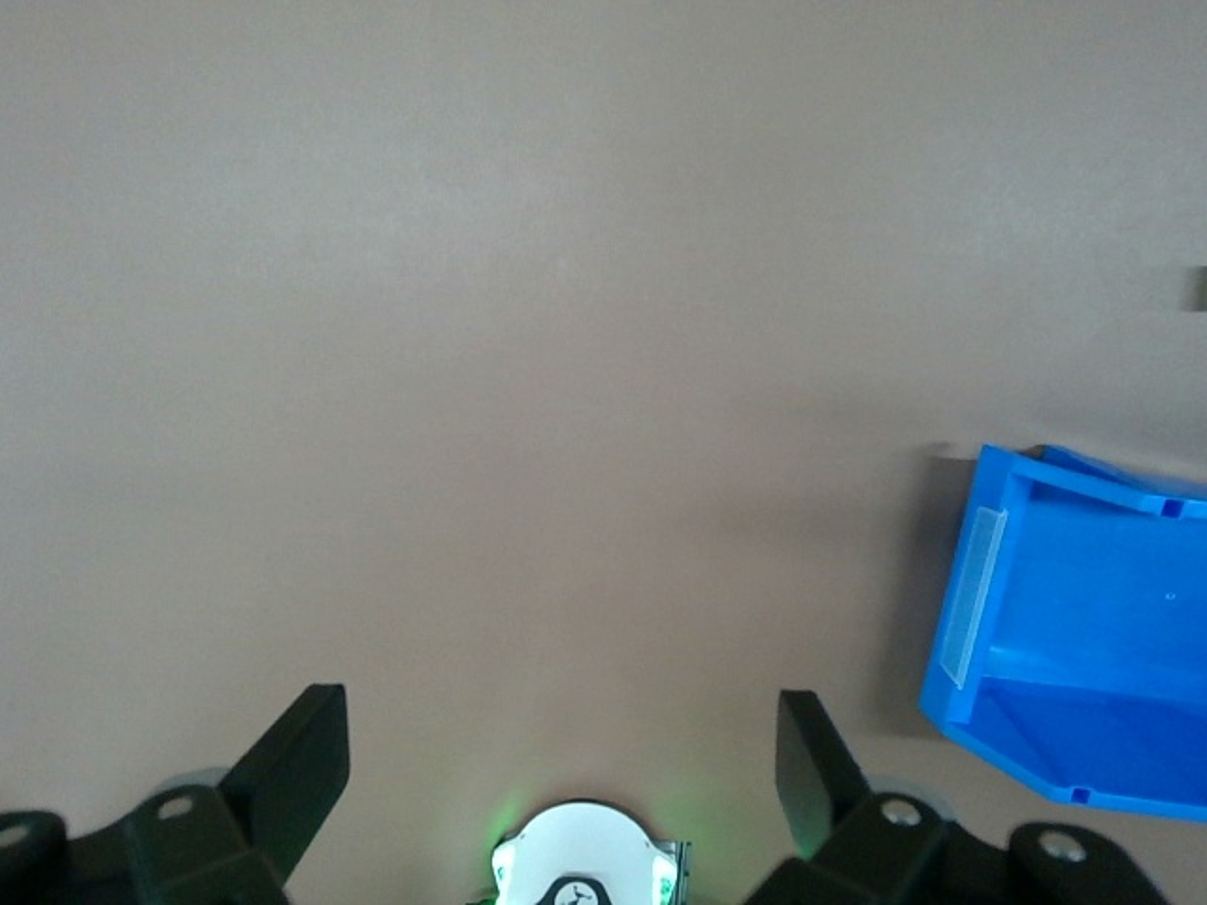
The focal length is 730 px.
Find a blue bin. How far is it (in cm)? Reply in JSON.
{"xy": [1066, 674], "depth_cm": 65.1}
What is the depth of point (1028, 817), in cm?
69.4
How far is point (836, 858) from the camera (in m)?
0.09
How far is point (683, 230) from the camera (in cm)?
59.4
